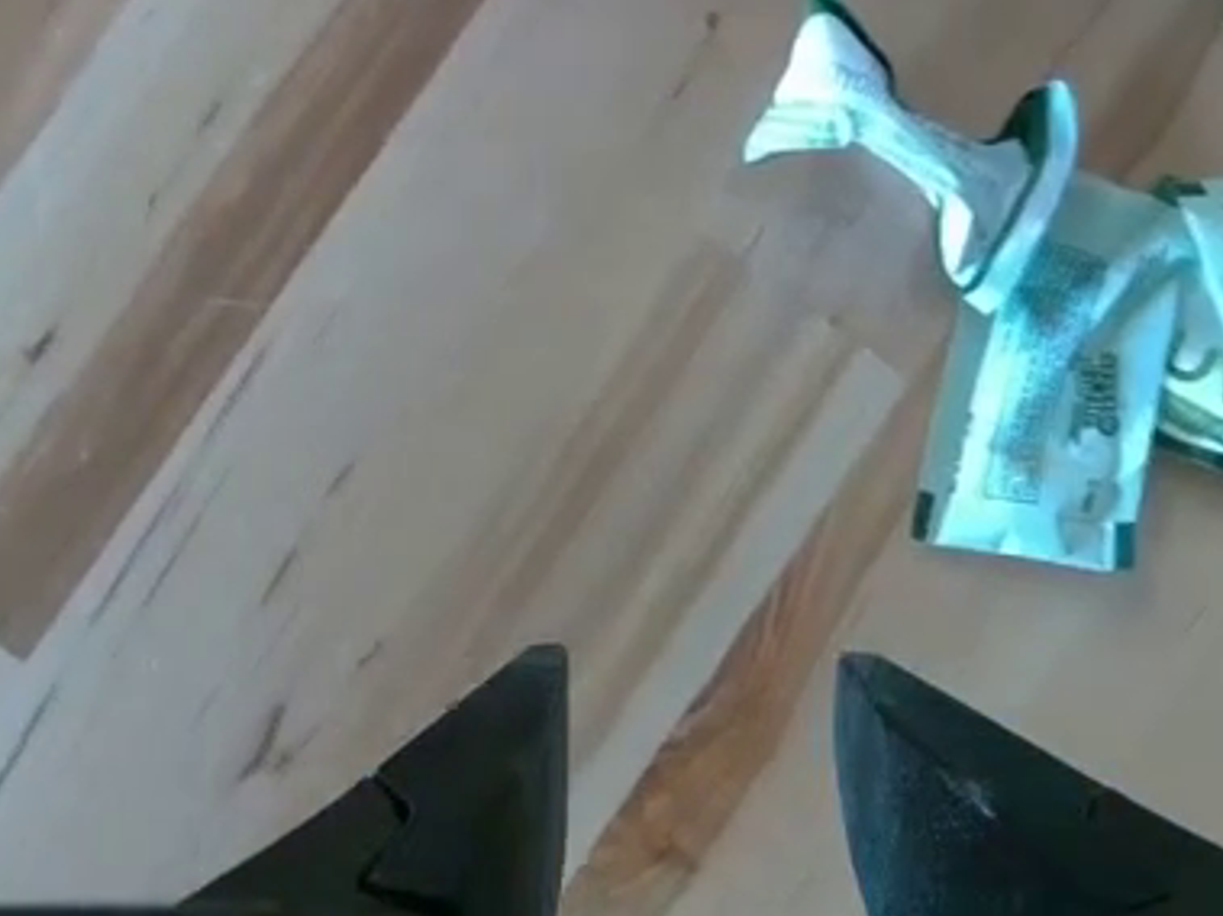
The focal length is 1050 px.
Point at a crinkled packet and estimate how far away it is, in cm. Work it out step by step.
Location: (989, 182)
Edges: (774, 90), (1053, 210)
Size in pixels = sqrt((1053 - 774)**2 + (210 - 90)**2) = 304 px
True size ~ 4.4 cm
Distance from the camera = focal length * true size / size in pixels = 1050 * 4.4 / 304 = 15.2 cm
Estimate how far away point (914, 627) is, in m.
0.164
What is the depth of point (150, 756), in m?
0.158
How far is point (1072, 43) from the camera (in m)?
0.165
